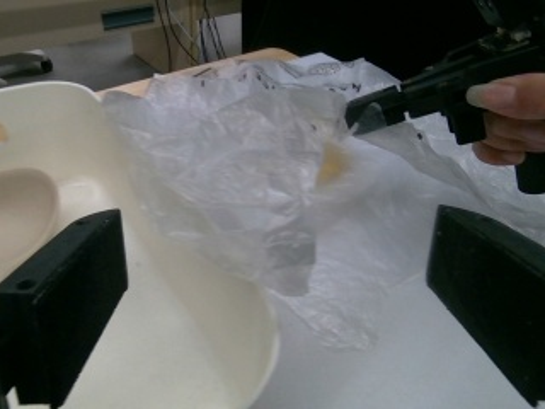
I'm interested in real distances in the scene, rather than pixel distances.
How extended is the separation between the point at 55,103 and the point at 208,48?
5.221 ft

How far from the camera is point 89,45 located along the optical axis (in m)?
2.060

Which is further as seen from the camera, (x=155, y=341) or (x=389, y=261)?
(x=389, y=261)

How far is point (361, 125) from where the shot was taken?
271mm

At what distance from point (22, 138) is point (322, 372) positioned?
278mm

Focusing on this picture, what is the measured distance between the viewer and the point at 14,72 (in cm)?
169.8

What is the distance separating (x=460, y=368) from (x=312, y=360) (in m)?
0.094

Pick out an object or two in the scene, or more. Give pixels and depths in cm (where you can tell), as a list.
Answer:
- table [407,328]: 26.0 cm
- bag [244,186]

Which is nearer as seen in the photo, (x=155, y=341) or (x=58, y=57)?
(x=155, y=341)

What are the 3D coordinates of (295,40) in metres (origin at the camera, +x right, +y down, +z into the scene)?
(0.079, -0.586, 1.326)

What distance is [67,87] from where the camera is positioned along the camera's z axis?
0.878ft

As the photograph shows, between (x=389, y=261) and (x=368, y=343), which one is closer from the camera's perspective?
(x=368, y=343)

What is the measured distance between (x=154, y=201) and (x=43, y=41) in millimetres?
1377

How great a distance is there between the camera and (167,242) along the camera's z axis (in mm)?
241

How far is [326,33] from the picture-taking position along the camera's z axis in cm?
121.8

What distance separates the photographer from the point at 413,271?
29.8 cm

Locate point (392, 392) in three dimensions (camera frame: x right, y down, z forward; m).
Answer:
(0.071, 0.112, 0.226)

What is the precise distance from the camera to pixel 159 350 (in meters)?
0.222
